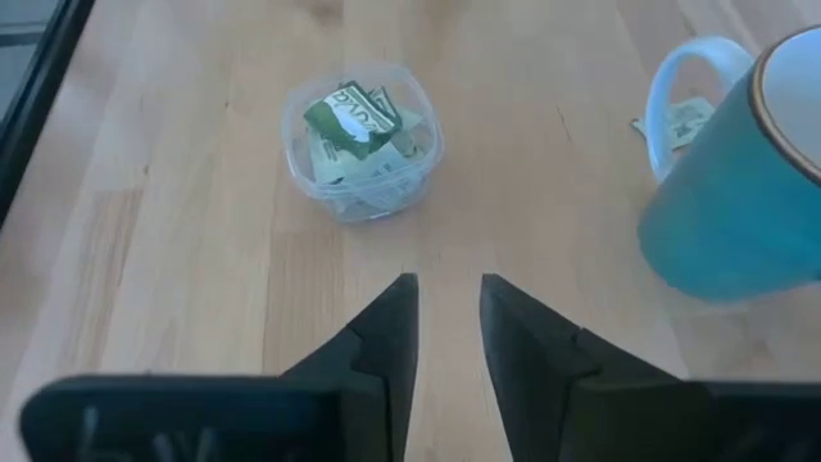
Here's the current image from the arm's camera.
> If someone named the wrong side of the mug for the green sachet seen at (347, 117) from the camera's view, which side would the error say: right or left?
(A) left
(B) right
B
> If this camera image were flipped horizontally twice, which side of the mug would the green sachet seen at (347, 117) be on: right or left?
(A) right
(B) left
B
